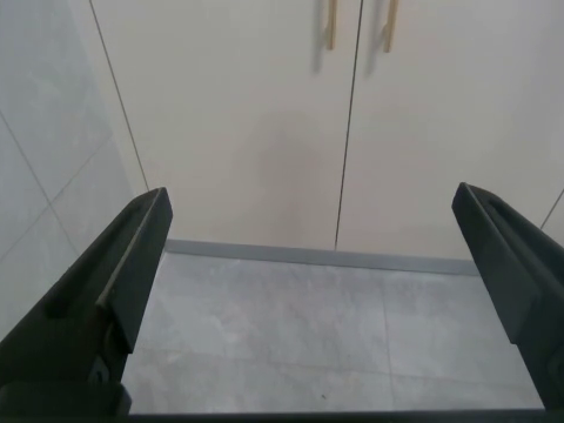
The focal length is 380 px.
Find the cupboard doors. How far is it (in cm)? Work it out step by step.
Pixel: (262, 106)
Edge pixels: (132, 124), (347, 124)
Size in pixels = 347 - 132 = 215 px
Real size: about 40.1 cm
Depth = focal length * real size / size in pixels = 380 * 40.1 / 215 = 70.9 cm
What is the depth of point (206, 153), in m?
0.756
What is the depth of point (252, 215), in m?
0.866
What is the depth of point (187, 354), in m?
0.848
